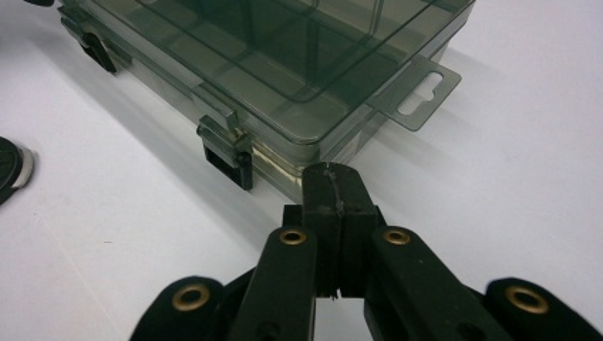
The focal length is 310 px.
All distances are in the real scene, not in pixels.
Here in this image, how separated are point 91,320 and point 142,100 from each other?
0.370ft

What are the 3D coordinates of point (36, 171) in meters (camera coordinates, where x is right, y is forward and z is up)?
(-0.128, 0.148, -0.001)

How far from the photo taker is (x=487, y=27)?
0.210 meters

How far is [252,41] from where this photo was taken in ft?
0.645

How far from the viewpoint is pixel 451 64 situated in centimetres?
19.0

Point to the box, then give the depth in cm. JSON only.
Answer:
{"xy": [285, 64], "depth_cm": 18.6}

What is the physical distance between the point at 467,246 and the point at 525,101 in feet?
0.332

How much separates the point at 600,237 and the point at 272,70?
0.586 ft

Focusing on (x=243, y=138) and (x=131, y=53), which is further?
(x=131, y=53)

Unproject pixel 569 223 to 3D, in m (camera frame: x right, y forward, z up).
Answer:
(0.118, 0.135, -0.024)

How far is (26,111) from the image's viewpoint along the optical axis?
169 millimetres

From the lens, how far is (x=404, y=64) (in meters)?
0.121

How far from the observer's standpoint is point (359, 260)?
7.5 cm

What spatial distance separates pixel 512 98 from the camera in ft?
0.574

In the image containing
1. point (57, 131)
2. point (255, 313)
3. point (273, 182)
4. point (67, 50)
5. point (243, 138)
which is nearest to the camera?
point (255, 313)

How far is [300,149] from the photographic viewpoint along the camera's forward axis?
85mm

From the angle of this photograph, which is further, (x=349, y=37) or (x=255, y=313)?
(x=349, y=37)

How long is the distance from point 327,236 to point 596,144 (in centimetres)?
17.1
